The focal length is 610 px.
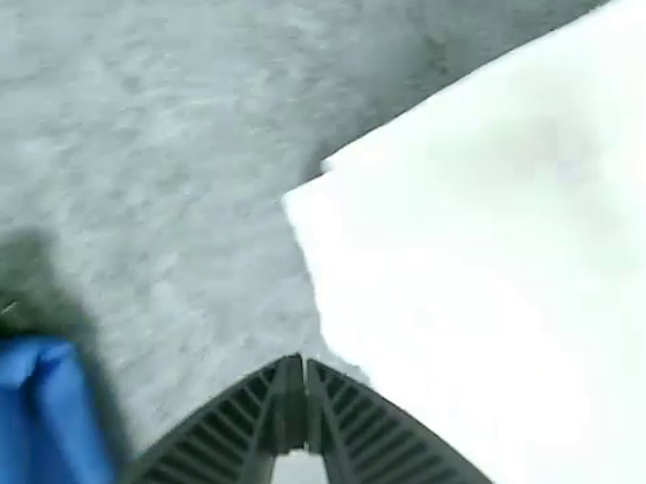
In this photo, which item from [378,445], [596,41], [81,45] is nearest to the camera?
[378,445]

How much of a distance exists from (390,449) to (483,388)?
0.117 m

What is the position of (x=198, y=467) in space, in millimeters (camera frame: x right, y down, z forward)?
(-19, 35, 94)

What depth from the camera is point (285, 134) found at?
219mm

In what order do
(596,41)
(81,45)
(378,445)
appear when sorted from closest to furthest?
1. (378,445)
2. (596,41)
3. (81,45)

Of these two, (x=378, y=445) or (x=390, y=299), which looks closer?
(x=378, y=445)

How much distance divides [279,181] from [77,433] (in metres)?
0.112

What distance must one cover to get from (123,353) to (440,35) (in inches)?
6.38

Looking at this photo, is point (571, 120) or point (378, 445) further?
point (571, 120)

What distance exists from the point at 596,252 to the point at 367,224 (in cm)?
7.8

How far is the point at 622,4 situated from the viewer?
7.88 inches

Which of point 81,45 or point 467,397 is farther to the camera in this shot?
point 81,45

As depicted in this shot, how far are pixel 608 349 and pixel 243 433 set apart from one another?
0.150 meters

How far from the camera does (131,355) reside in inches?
9.04

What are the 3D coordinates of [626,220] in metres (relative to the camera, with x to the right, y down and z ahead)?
(0.102, -0.007, 0.204)

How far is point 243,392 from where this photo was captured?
11.8 centimetres

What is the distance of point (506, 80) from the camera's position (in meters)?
0.206

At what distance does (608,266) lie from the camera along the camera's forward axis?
20.5 cm

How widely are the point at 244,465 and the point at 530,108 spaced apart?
0.159 metres

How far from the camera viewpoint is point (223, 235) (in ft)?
0.731

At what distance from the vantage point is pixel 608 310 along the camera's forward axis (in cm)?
20.5

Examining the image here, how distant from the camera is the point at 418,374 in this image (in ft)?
0.693

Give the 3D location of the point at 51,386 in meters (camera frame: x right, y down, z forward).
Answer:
(-0.093, 0.050, 0.211)
